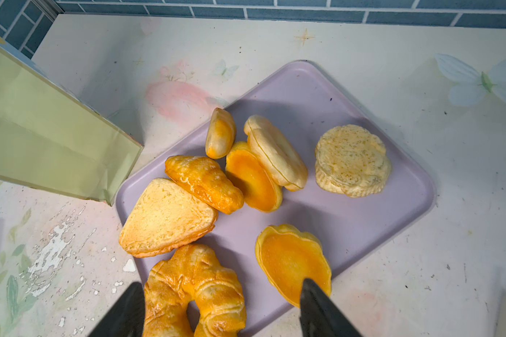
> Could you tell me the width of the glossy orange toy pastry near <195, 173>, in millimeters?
50 millimeters
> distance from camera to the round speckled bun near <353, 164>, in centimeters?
28.3 centimeters
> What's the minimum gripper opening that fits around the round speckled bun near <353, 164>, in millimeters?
82 millimeters
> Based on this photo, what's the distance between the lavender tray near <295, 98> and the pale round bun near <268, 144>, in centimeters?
15.5 centimeters
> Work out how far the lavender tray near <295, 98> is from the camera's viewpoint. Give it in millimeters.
392 millimeters
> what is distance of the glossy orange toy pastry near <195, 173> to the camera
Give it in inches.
12.3 inches
